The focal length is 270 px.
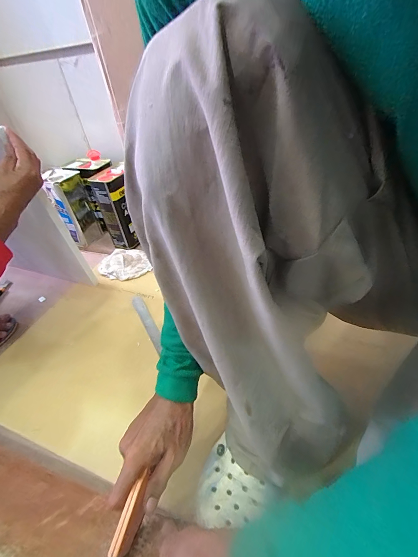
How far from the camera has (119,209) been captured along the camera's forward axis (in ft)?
2.824

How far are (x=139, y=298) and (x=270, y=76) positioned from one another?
67.7 centimetres

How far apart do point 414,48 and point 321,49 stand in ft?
0.131

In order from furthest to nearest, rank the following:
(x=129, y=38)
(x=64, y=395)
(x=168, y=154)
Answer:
(x=64, y=395) → (x=129, y=38) → (x=168, y=154)

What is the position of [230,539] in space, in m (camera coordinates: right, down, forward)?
(0.020, 0.237, 0.248)

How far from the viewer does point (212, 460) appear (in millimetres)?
414

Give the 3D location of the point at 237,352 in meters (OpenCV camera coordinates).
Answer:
(0.025, 0.065, 0.238)

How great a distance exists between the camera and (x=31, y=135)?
48.82 inches

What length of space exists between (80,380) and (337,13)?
675mm

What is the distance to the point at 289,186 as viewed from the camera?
0.150 metres

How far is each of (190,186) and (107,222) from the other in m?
0.803

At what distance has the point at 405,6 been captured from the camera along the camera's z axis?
0.107 metres

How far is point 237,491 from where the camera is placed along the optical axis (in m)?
0.370

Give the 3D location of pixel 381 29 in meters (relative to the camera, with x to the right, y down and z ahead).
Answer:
(0.072, -0.104, 0.115)

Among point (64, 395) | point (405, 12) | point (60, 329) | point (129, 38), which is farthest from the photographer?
point (60, 329)

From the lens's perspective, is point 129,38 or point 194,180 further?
point 129,38

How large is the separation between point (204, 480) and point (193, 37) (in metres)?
0.486

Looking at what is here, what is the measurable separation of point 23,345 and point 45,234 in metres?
0.286

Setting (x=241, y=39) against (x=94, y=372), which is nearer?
(x=241, y=39)

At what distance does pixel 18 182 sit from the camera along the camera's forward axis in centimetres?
51.3

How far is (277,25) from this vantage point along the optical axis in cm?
12.5

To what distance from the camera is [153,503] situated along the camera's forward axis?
34.2 cm

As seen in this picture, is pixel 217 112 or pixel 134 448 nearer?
pixel 217 112
